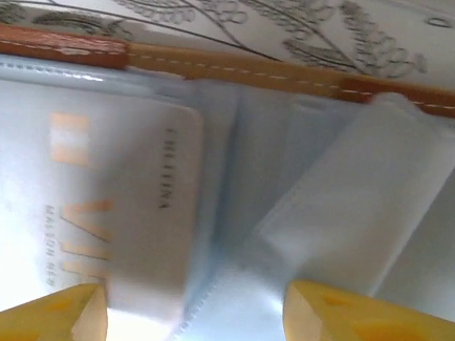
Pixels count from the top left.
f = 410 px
[request] If you were moving the pale credit card at (76, 182) instead, would you move it left or right, as the camera sees it, to put it dead centre?
[reply] Right.
[request] To find the wallet in a copy of this photo rotated 180 degrees, should you look on the right or left?
[reply] Right.
